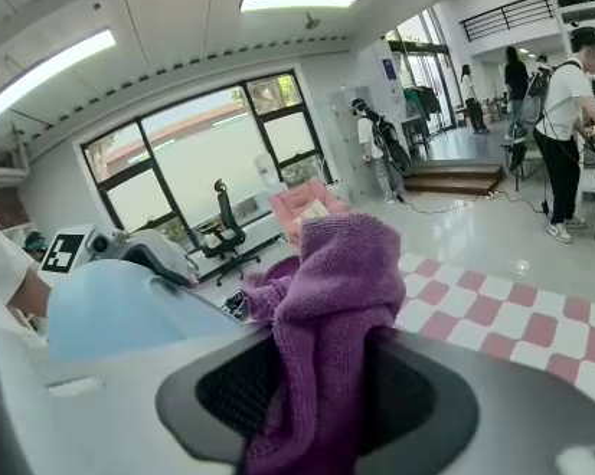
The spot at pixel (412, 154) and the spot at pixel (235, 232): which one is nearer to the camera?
The nearer one is the spot at pixel (235, 232).
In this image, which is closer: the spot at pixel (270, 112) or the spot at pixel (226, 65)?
the spot at pixel (226, 65)
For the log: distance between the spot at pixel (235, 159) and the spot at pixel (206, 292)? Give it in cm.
Around 213 cm, point to point.
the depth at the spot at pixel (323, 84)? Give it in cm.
Estimated at 336 cm.
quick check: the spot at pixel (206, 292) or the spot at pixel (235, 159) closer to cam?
The spot at pixel (206, 292), it seems.
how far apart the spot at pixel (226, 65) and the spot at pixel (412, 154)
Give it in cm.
Around 400 cm.
